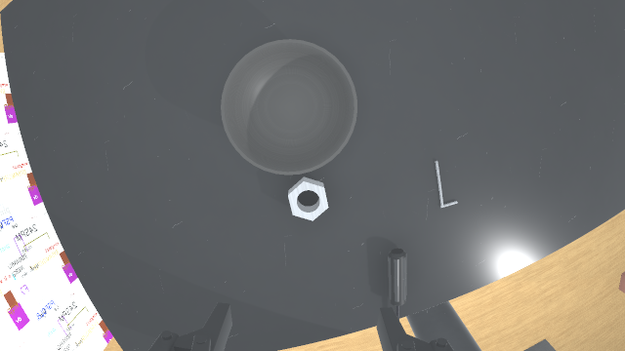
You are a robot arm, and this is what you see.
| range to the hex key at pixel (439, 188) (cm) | 35.3 |
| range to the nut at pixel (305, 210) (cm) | 34.3 |
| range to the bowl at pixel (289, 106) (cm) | 32.8 |
